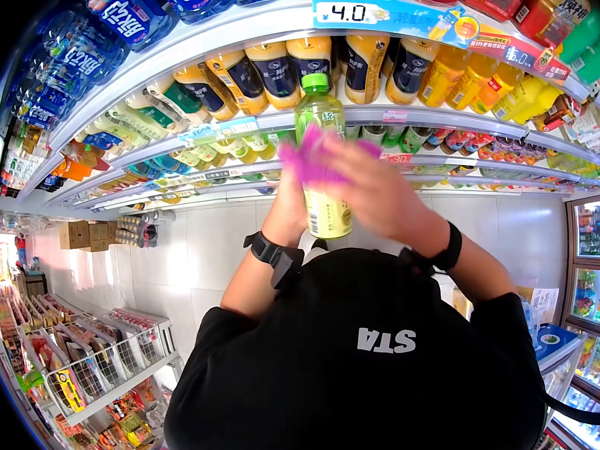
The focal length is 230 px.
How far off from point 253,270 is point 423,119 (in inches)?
17.36

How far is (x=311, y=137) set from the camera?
24.4 centimetres

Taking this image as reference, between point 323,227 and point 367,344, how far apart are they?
156mm

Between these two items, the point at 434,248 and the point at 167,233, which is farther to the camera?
the point at 167,233

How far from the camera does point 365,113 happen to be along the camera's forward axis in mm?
400

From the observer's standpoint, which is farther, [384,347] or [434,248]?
[434,248]

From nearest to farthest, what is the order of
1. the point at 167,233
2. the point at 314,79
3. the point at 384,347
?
the point at 384,347
the point at 314,79
the point at 167,233

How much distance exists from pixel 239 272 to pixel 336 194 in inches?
8.69

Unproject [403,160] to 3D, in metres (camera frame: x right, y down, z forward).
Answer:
(0.314, -0.200, 0.638)

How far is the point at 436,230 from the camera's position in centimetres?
24.4

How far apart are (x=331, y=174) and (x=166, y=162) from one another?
2.198ft

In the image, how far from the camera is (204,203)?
1425 mm

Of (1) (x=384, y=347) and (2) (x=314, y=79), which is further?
(2) (x=314, y=79)

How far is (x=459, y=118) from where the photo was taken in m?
0.370

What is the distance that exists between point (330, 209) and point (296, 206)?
51mm

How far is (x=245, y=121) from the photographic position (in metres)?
0.424

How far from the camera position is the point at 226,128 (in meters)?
0.442

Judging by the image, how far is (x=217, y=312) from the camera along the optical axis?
34.6 cm

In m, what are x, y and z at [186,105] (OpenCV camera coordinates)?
(-0.225, -0.228, 0.360)

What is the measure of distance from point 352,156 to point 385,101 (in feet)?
0.812

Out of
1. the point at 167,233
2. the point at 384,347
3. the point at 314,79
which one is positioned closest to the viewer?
the point at 384,347

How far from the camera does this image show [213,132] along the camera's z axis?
17.70 inches

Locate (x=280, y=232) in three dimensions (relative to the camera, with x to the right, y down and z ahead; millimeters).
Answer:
(-28, 10, 331)
